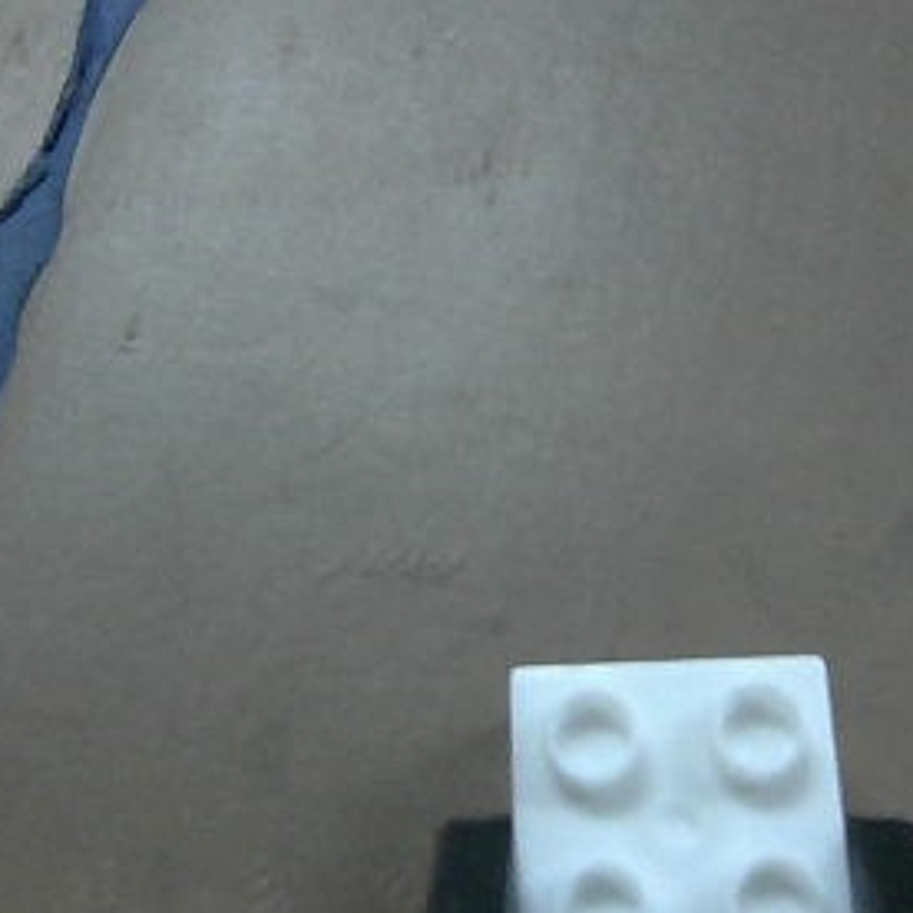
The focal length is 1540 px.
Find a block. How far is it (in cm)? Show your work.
Pixel: (679, 818)
Endpoints: (514, 844), (842, 831)
Apparent size = sqrt((842 - 514)^2 + (844 - 831)^2) = 328 px
Actual size: about 3.1 cm
Depth = focal length * actual size / apparent size = 1540 * 3.1 / 328 = 14.6 cm
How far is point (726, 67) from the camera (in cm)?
20.8
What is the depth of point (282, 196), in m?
0.199
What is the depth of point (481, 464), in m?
0.184
